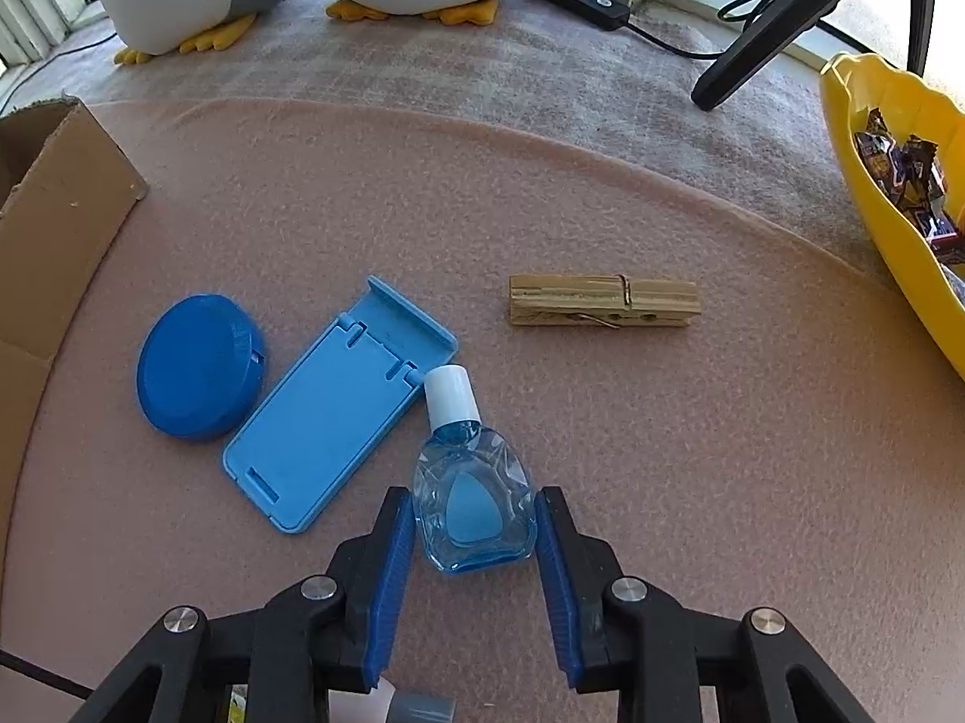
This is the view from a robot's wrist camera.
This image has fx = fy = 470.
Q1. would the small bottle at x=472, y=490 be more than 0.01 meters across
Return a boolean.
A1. True

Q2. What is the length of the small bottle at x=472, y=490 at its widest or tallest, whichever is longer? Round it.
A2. ~0.05 meters

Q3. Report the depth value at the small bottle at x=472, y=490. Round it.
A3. ~0.11 meters

